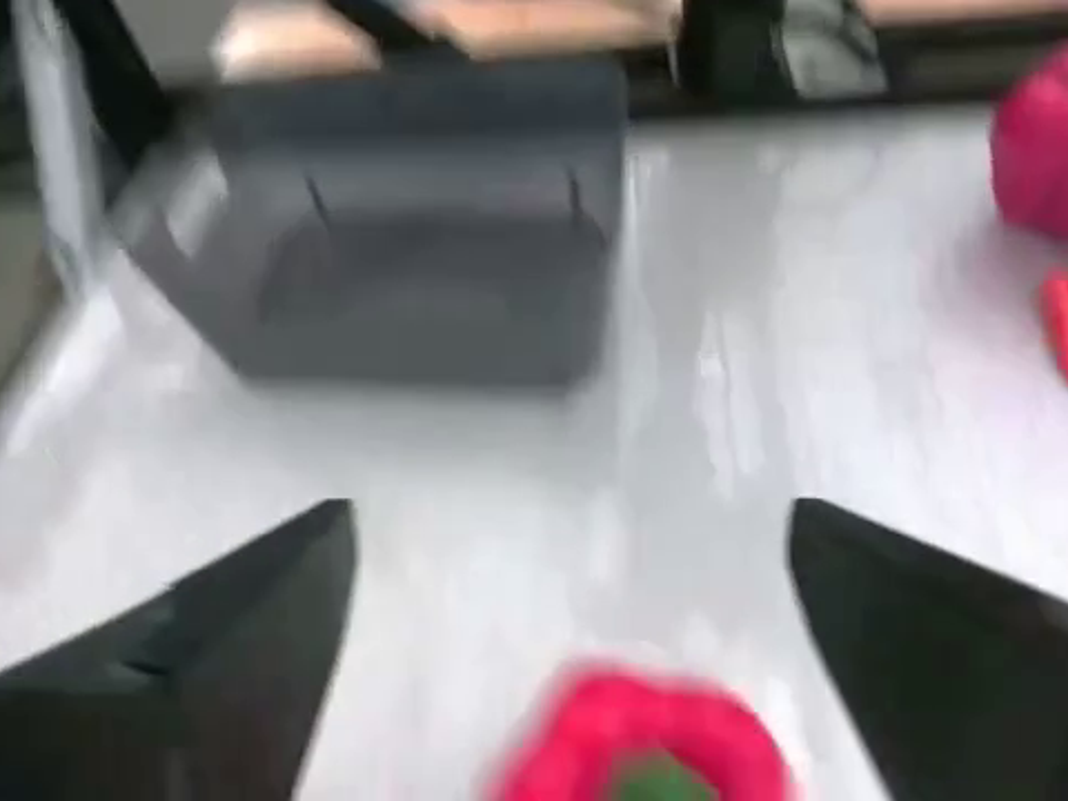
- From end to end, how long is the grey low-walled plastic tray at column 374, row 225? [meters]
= 0.219
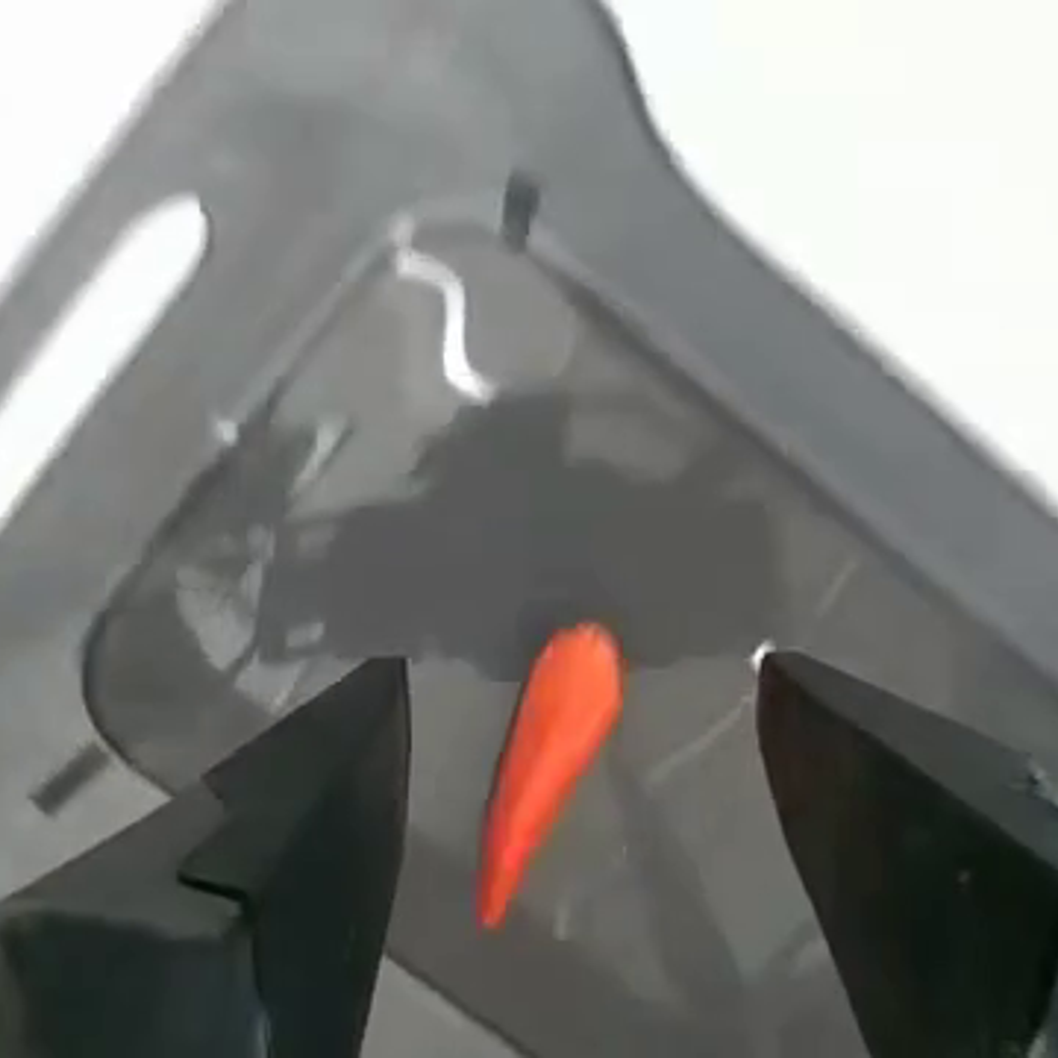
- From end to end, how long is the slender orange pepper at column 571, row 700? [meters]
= 0.053
